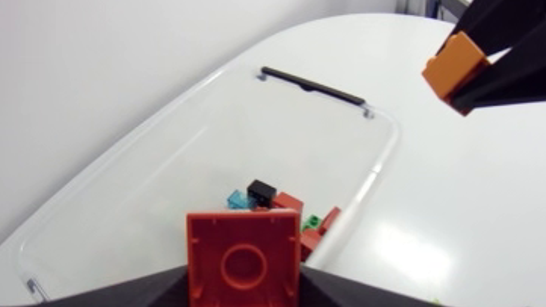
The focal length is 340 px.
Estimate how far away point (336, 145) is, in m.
0.32
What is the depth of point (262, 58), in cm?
67.7
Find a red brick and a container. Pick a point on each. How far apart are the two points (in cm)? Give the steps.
Red brick: pixel (244, 263), depth ≈ 9.2 cm
Container: pixel (152, 176), depth ≈ 30.0 cm
Offset across the image ≈ 8.6 cm
Depth offset = 30.0 - 9.2 = 20.8 cm
Total distance = √(offset across the image² + depth offset²) = √(8.6² + 20.8²) = 22.5 cm
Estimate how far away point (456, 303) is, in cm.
31.5
